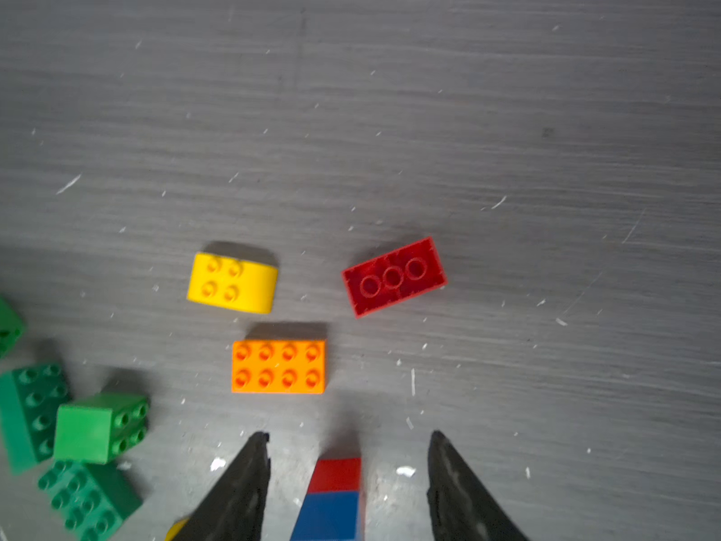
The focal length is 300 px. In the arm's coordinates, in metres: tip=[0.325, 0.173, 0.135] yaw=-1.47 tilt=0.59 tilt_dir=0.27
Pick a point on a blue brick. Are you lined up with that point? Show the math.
Blue brick: pixel (327, 521)
Going straight down, the gripper lands at: (372, 373)
Offset right in the image ≈ -0.020 m
Offset up in the image ≈ -0.057 m
Image right, in the arm's axes = (cos(yaw), sin(yaw)) = (cos(-1.47), sin(-1.47)) = (0.101, -0.995)
Image up, in the arm's axes = (-sin(yaw), cos(yaw)) = (0.995, 0.101)
Move = offset right × image right + offset up × image up = -0.020 × (0.101, -0.995) + (-0.057) × (0.995, 0.101) = (-0.059, 0.014) m
Target = tip + move = (0.325, 0.173) + (-0.059, 0.014) = (0.266, 0.187) m
Distance to move = √((-0.059)² + 0.014²) = 0.061 m
Lined up (within 0.02 m)? 0.061 ≥ 0.02, so no
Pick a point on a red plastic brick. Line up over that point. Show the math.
Red plastic brick: pixel (405, 273)
Going straight down, the gripper lands at: (372, 373)
Offset right in the image ≈ 0.021 m
Offset up in the image ≈ 0.063 m
Image right, in the arm's axes = (cos(yaw), sin(yaw)) = (cos(-1.47), sin(-1.47)) = (0.101, -0.995)
Image up, in the arm's axes = (-sin(yaw), cos(yaw)) = (0.995, 0.101)
Move = offset right × image right + offset up × image up = 0.021 × (0.101, -0.995) + 0.063 × (0.995, 0.101) = (0.065, -0.015) m
Target = tip + move = (0.325, 0.173) + (0.065, -0.015) = (0.390, 0.158) m
Distance to move = √(0.065² + (-0.015)²) = 0.067 m
Lined up to begin with (within 0.02 m)? 0.067 ≥ 0.02, so no
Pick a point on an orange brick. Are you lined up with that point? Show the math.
Orange brick: pixel (273, 365)
Going straight down, the gripper lands at: (372, 373)
Offset right in the image ≈ -0.065 m
Offset up in the image ≈ 0.007 m
Image right, in the arm's axes = (cos(yaw), sin(yaw)) = (cos(-1.47), sin(-1.47)) = (0.101, -0.995)
Image up, in the arm's axes = (-sin(yaw), cos(yaw)) = (0.995, 0.101)
Move = offset right × image right + offset up × image up = -0.065 × (0.101, -0.995) + 0.007 × (0.995, 0.101) = (0.000, 0.065) m
Target = tip + move = (0.325, 0.173) + (0.000, 0.065) = (0.325, 0.238) m
Distance to move = √(0.000² + 0.065²) = 0.065 m
Lined up (within 0.02 m)? 0.065 ≥ 0.02, so no
